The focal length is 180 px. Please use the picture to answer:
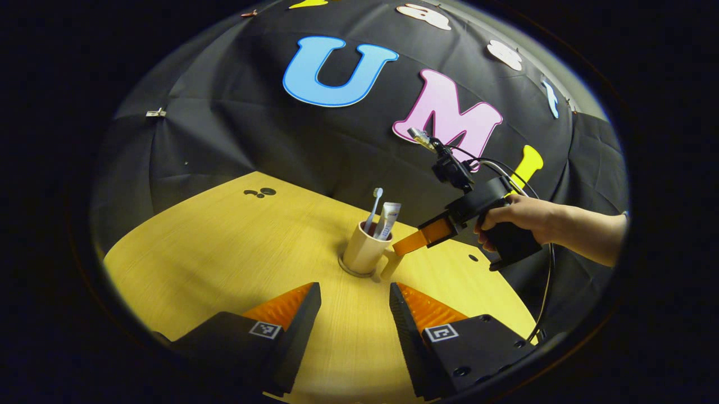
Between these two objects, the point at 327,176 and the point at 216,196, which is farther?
the point at 327,176

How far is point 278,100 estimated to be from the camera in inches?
16.88

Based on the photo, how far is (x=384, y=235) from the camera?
315 mm

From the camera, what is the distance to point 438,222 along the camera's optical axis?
244 millimetres

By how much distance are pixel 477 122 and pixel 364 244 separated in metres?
0.573

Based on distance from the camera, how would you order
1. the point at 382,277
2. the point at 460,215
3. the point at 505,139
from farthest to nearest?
the point at 505,139 → the point at 382,277 → the point at 460,215

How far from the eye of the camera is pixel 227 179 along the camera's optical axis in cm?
54.6

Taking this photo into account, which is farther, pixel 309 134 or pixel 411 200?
pixel 411 200

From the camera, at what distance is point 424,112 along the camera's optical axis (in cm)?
45.0

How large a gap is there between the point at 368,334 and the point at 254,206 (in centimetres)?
40.4

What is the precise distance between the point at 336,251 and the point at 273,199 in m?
0.260

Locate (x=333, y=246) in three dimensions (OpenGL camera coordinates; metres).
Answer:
(-0.057, -0.105, -0.394)

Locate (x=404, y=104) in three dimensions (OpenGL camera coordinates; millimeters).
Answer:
(133, 337, -442)

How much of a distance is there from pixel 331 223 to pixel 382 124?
358 mm

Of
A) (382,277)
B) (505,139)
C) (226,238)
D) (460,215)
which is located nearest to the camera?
(460,215)

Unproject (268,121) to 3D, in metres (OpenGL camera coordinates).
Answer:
(-0.291, 0.307, -0.469)

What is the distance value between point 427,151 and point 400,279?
428 millimetres

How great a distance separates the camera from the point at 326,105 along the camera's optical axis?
437 millimetres

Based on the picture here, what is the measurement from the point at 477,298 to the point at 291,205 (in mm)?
613

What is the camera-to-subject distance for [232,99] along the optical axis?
40.3 cm

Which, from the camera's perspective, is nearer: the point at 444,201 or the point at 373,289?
the point at 373,289

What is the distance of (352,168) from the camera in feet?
1.885

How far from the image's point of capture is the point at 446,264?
49.0 centimetres
